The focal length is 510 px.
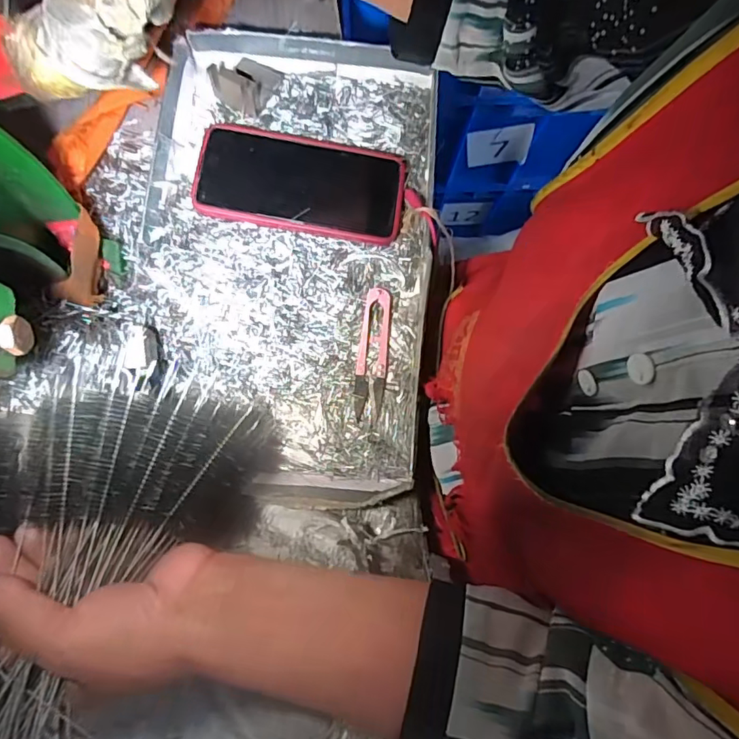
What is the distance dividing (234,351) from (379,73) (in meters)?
0.268

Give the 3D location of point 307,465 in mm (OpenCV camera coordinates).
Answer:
(-45, 71, 377)

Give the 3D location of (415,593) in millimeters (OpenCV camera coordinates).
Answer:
(25, 122, 280)

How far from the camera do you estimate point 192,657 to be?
23.0cm

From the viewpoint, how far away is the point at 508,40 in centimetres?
29.7

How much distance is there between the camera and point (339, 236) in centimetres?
39.8

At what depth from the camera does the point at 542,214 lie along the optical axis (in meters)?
0.313

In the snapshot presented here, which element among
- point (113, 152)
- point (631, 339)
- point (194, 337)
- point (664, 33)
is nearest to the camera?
point (631, 339)

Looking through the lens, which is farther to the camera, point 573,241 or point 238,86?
point 238,86

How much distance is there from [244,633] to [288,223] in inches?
11.10

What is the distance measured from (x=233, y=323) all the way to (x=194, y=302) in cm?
3.1

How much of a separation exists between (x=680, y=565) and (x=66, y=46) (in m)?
0.370

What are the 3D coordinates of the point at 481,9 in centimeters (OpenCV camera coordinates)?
(6.4, -20.6, 28.5)

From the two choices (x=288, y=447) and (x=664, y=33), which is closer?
(x=664, y=33)

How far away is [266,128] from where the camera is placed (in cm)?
41.8

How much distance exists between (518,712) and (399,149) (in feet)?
1.297

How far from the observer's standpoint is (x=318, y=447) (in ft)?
1.246

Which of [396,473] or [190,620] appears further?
[396,473]

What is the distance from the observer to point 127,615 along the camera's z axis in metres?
0.232

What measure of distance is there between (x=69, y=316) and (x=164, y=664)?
0.212 metres

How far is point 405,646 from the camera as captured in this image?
0.831 ft

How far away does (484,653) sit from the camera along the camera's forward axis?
249mm

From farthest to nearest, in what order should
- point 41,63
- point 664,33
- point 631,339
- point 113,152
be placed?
point 113,152 > point 41,63 > point 664,33 > point 631,339
